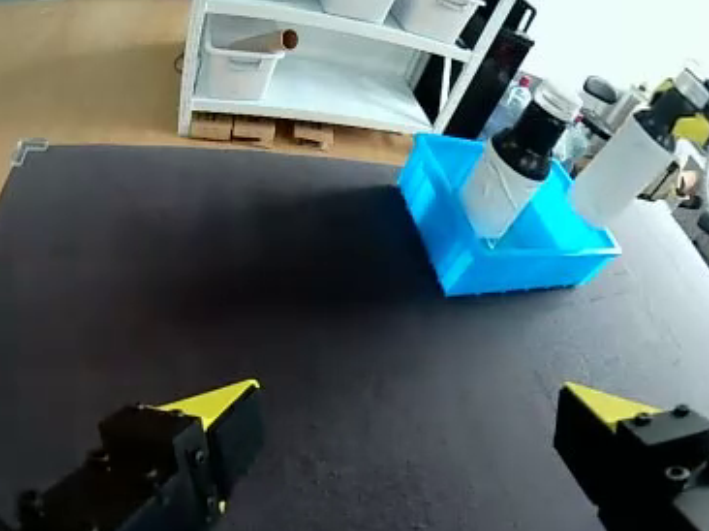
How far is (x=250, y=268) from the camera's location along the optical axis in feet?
1.094

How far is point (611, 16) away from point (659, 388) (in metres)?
2.487

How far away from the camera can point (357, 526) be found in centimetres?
22.9

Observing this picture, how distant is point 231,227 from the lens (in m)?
0.353

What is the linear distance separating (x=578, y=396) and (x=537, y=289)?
0.370 meters

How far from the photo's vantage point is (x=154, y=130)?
1522 mm

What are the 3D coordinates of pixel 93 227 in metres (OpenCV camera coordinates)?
(-0.229, -0.028, 0.303)

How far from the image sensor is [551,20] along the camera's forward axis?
183.6 centimetres

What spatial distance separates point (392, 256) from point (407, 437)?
0.175 m

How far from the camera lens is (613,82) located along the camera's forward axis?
216.7 cm

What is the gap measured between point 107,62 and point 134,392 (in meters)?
2.210

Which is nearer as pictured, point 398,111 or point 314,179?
point 314,179

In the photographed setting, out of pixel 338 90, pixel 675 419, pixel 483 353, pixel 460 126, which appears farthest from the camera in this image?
pixel 460 126

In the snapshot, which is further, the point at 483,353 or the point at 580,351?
the point at 580,351

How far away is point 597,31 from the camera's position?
6.166 feet

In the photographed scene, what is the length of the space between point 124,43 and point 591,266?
8.278 feet

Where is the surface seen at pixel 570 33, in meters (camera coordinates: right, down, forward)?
(1.260, -1.387, 1.901)

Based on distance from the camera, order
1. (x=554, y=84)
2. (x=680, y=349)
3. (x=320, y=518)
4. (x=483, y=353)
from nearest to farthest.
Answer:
(x=320, y=518) → (x=554, y=84) → (x=483, y=353) → (x=680, y=349)

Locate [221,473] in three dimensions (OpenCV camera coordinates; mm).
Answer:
(-31, 47, 80)

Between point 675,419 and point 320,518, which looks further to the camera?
point 320,518

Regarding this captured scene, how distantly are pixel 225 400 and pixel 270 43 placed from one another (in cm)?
148.7

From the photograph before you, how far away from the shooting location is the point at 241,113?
1.496 metres

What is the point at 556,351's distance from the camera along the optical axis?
37.8cm
